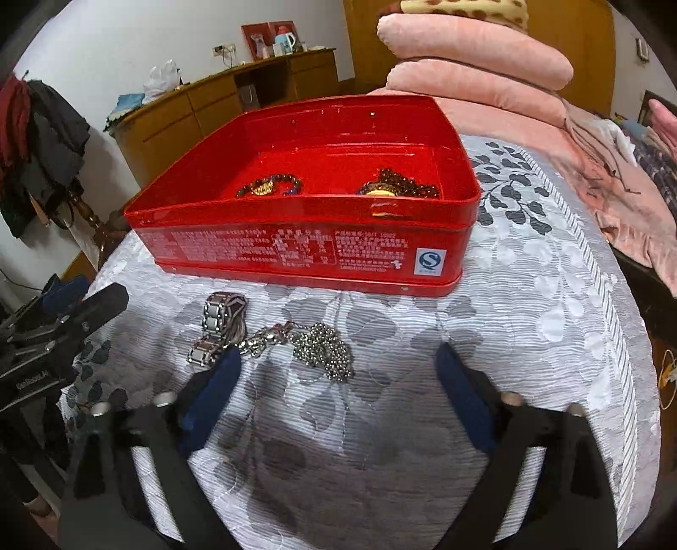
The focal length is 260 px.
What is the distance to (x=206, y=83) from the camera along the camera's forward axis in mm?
1110

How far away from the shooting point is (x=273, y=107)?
271 mm

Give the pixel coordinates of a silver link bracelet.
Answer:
[215,326]

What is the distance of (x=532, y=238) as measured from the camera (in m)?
0.164

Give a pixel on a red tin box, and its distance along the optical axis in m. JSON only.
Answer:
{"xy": [305, 249], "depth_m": 0.138}

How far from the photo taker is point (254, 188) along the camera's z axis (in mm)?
253

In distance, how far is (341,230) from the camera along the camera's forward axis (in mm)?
123

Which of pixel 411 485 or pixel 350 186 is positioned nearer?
pixel 411 485

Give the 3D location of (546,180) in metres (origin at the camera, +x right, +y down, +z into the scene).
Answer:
(0.240, -0.113, 0.216)

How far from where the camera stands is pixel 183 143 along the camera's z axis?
119.0 cm

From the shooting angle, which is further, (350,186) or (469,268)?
(350,186)

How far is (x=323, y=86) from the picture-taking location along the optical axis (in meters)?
2.032

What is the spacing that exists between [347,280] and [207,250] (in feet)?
0.310

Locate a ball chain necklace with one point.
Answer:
[326, 349]

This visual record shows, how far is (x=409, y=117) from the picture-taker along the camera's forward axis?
10.02 inches

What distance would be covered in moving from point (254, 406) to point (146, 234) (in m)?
0.150

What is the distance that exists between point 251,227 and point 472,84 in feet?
2.749

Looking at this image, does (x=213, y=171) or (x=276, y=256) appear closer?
(x=276, y=256)

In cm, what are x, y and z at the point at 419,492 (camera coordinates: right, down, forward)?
(3.6, 9.5, 8.2)
